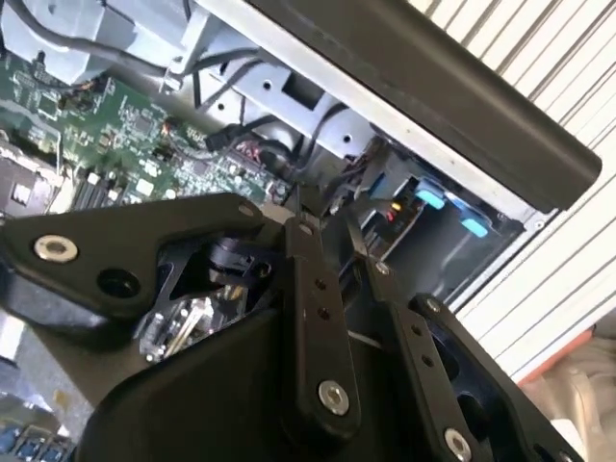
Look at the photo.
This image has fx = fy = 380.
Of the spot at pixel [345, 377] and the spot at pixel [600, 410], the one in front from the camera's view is the spot at pixel [345, 377].
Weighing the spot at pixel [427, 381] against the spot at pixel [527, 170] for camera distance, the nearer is the spot at pixel [427, 381].
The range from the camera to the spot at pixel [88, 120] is 12.7 inches.
